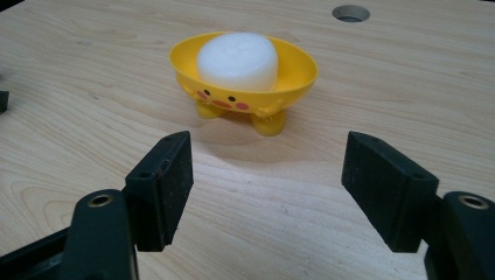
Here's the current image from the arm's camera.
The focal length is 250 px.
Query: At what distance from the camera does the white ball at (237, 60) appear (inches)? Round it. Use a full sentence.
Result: In this image, the depth of the white ball at (237, 60) is roughly 7in.
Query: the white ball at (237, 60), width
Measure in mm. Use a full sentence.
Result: The physical width of the white ball at (237, 60) comes out to 62mm.
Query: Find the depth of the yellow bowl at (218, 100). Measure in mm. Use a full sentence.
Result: The z-distance from the camera to the yellow bowl at (218, 100) is 196mm.
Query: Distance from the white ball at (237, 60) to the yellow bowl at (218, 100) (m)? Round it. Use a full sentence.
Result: Going straight from the yellow bowl at (218, 100) to the white ball at (237, 60) covers 0.03m.
